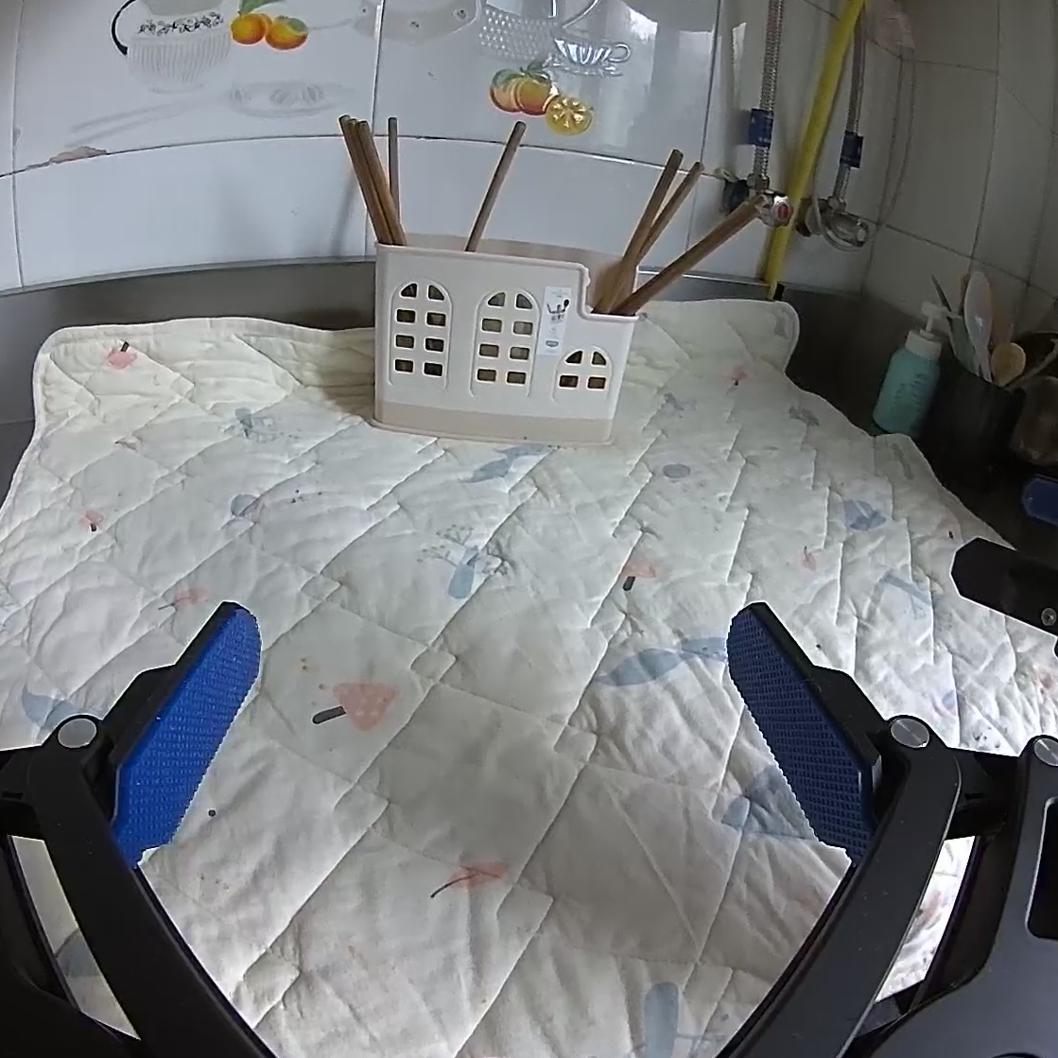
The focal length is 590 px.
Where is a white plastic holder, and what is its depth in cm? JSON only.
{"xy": [490, 341], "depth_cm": 41.3}
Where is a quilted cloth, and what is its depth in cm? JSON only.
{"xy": [495, 810], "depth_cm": 19.3}
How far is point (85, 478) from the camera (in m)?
0.340
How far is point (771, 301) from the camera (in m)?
0.594
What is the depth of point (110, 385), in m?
0.415
